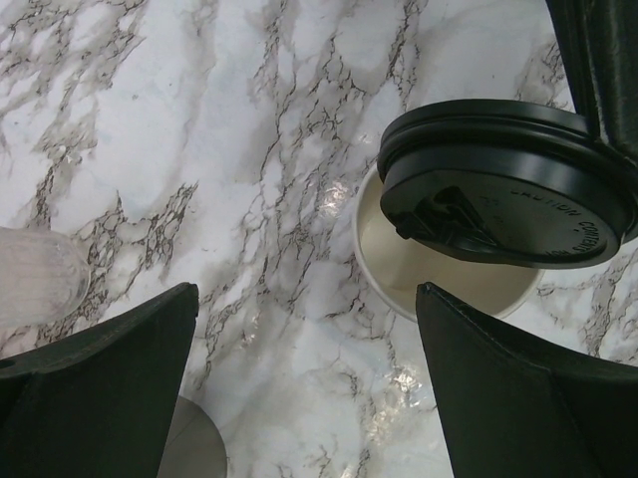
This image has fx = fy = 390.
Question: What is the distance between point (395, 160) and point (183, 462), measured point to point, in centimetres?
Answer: About 21.3 centimetres

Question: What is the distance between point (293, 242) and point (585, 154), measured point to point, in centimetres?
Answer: About 20.3 centimetres

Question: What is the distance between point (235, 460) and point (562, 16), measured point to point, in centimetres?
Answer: About 29.4 centimetres

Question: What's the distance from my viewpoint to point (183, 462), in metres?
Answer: About 0.228 metres

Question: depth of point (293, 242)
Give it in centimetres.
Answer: About 28.0 centimetres

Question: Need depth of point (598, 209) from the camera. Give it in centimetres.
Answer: About 10.5 centimetres

